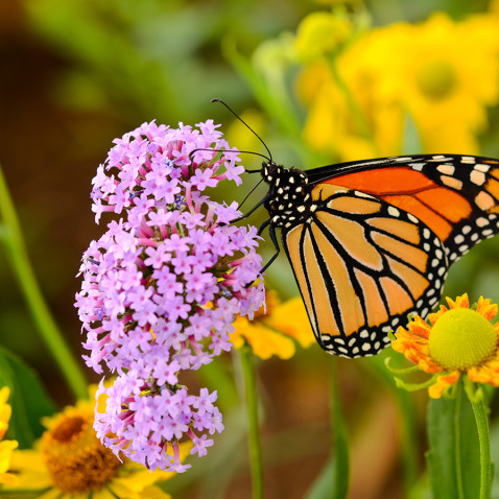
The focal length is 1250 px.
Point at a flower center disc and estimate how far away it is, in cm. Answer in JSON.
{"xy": [462, 339], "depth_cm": 20.7}
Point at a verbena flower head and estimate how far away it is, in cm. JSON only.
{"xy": [164, 287], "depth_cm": 20.1}
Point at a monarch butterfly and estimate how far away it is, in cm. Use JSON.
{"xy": [388, 235], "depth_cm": 26.4}
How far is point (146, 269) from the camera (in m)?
0.206
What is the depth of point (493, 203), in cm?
25.9
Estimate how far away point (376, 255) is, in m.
0.265
